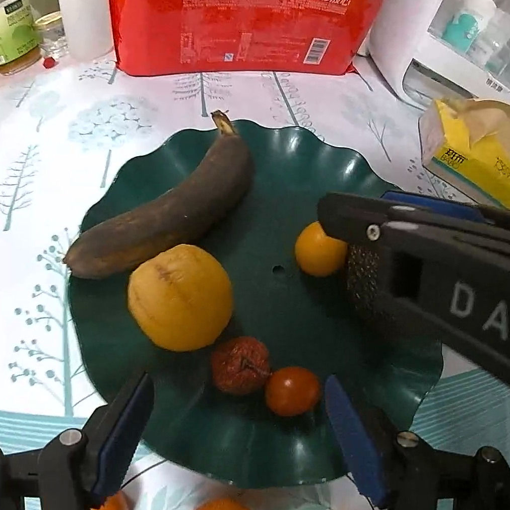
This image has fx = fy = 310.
Q: Would the left-right distance between the small orange at <319, 256> and the wrinkled red lychee start shrinking if the small orange at <319, 256> rolled toward the right of the picture?
A: no
Q: Looking through the back of a transparency of this image, is the small red tomato at <292, 391> on the right or left of the yellow-orange citrus?
A: left
Q: Panning which way, left or right, would bring the blackened banana through the centre of the view before it exits?
A: left
Q: When passing the blackened banana over to the small red tomato at <292, 391>, does the object travel rightward in the photo?
A: yes
Q: Moving leftward in the image from the wrinkled red lychee, is the gripper heading toward or away from the small orange at <319, 256>?
A: away from
Q: Scanning the photo from top to bottom, do you reach the small orange at <319, 256> before the small red tomato at <292, 391>?
A: yes
